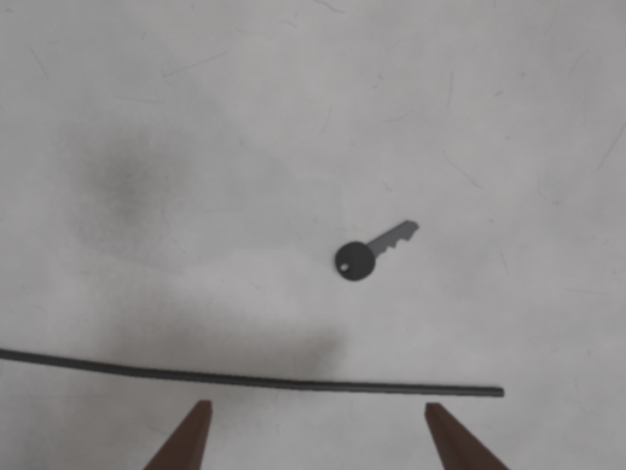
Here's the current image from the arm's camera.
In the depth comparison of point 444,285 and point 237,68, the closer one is point 237,68.
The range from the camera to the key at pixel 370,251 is 195 millimeters.
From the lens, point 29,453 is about 219 millimeters away.
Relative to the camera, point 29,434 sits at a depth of 216 millimeters.
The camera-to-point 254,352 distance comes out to 209 millimeters.
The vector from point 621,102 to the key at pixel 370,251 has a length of 125 millimeters.
